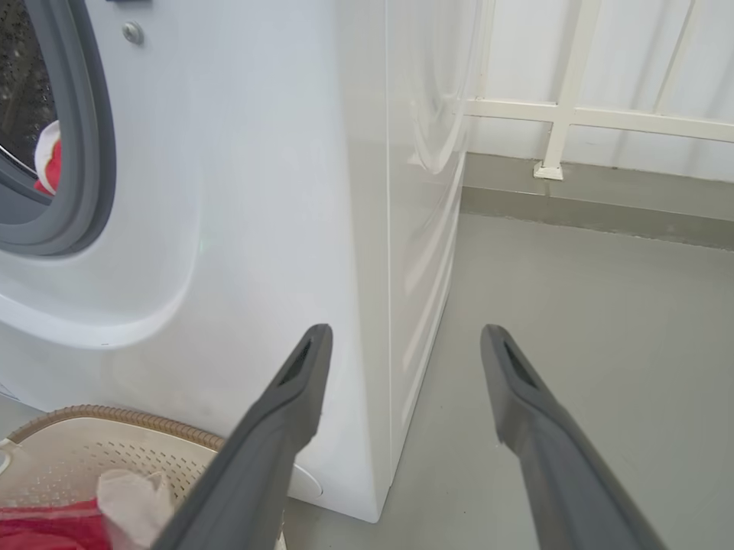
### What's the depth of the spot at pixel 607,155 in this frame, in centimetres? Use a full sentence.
From where the picture was taken, the spot at pixel 607,155 is about 104.2 cm away.

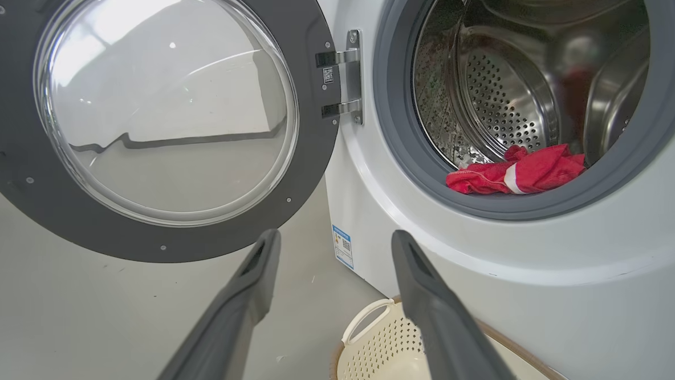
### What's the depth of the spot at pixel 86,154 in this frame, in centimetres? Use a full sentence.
From where the picture was taken, the spot at pixel 86,154 is about 31.4 cm away.

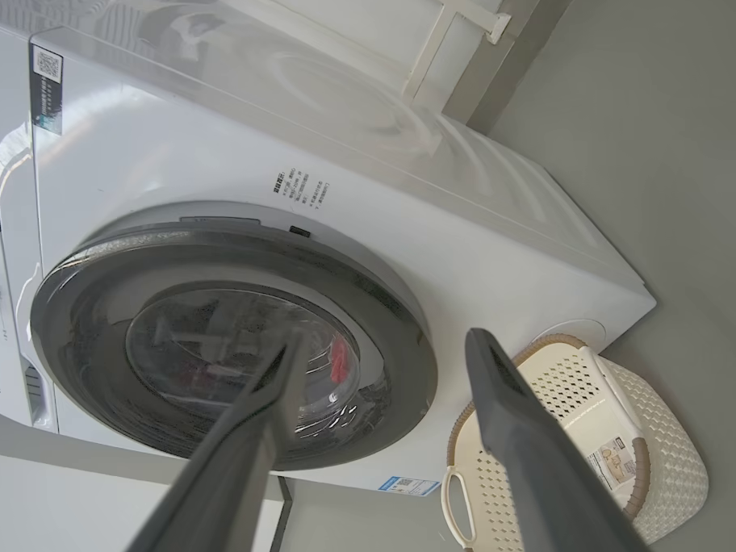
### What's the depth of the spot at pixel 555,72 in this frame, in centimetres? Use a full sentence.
From where the picture was taken, the spot at pixel 555,72 is about 94.9 cm away.

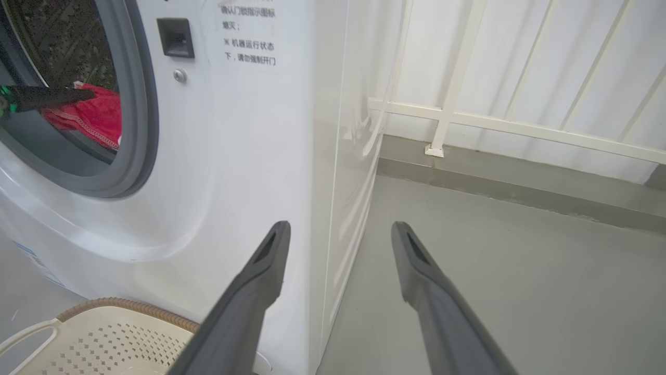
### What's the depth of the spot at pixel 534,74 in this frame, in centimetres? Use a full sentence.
From where the picture was taken, the spot at pixel 534,74 is about 86.7 cm away.

